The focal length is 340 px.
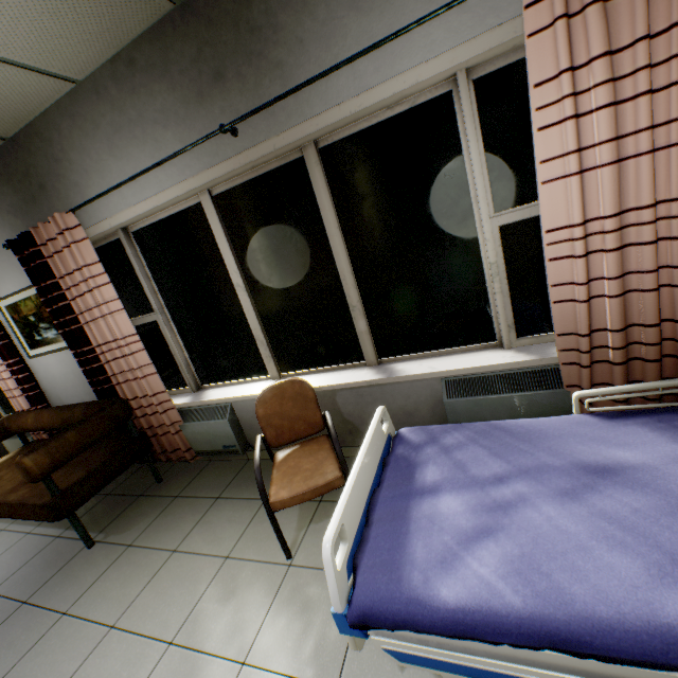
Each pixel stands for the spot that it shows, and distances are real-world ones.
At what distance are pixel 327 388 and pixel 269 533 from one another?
1.08 meters

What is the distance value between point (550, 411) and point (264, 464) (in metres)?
2.39

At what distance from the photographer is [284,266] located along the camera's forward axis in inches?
104

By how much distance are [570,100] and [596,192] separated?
429 millimetres

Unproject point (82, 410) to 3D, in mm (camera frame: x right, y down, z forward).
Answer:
(-2532, 705, 3342)

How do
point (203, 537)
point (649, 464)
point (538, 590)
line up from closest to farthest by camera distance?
point (538, 590) < point (649, 464) < point (203, 537)

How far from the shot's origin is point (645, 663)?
0.84 m

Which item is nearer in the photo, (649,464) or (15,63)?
(649,464)

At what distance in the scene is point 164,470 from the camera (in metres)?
3.62

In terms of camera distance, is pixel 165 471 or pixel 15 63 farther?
pixel 165 471

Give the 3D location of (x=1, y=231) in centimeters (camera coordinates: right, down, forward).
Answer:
(-329, -105, 330)

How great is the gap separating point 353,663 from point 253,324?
2239 millimetres

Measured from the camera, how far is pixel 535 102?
1583 mm

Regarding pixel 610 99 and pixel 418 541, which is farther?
pixel 610 99

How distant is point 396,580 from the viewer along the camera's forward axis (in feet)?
3.82

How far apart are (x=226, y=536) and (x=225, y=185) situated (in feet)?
8.47

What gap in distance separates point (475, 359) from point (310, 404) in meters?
1.16

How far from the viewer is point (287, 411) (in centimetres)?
242

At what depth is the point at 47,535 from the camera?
3148mm

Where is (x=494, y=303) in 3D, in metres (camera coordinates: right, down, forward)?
(1.02, -0.23, 2.23)

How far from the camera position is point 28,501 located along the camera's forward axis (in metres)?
2.69

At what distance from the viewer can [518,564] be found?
1.08 metres

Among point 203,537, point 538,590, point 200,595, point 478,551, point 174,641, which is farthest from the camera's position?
point 203,537
